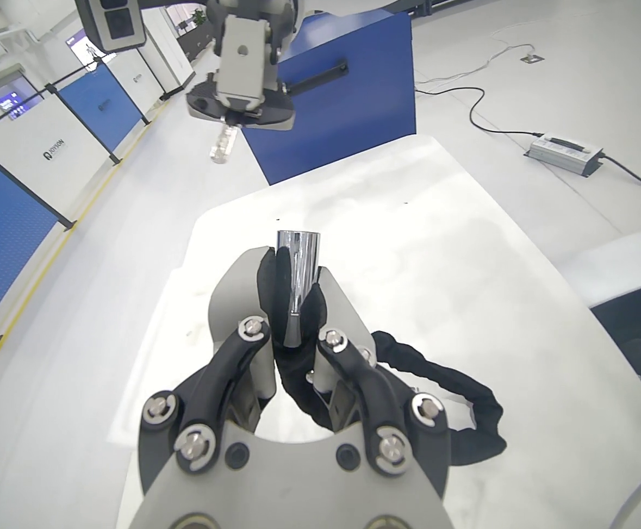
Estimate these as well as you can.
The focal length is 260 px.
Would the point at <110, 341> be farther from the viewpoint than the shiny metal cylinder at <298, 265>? Yes
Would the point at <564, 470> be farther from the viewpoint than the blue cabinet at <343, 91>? No
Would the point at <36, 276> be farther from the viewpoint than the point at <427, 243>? Yes
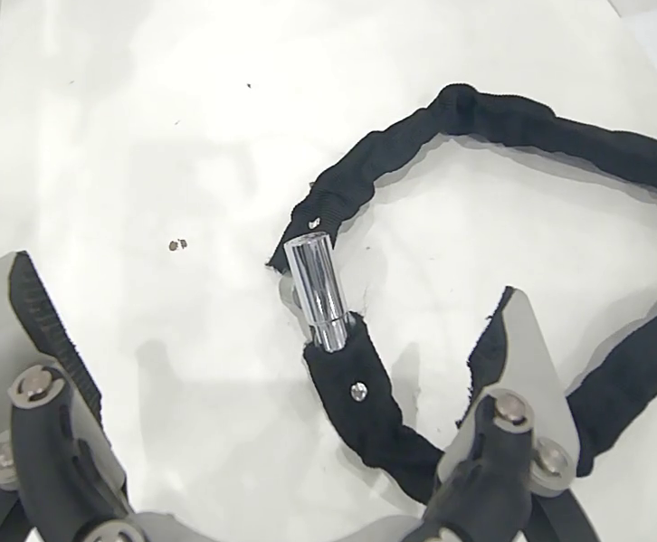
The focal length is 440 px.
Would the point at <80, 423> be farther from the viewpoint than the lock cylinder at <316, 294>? No
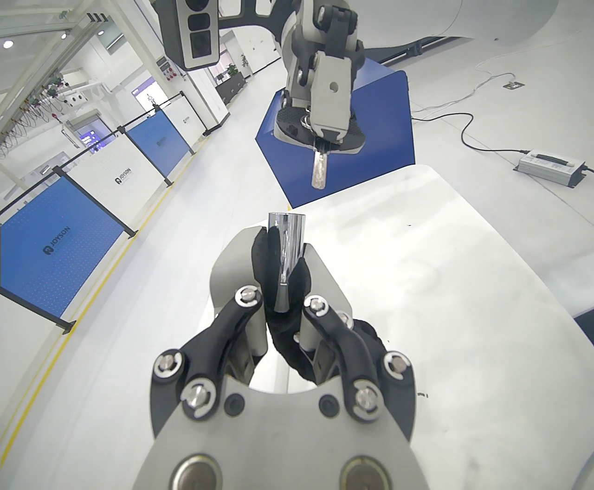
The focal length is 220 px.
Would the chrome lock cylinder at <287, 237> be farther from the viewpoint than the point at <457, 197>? No
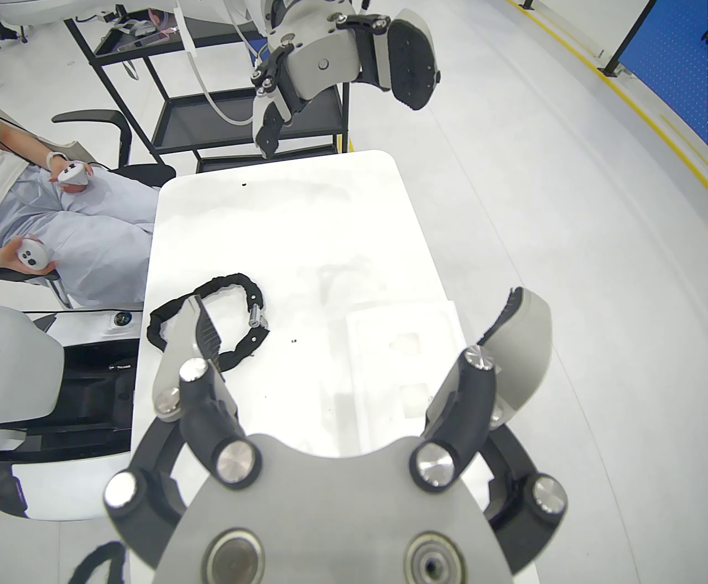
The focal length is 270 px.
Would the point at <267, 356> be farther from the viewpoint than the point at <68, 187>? No
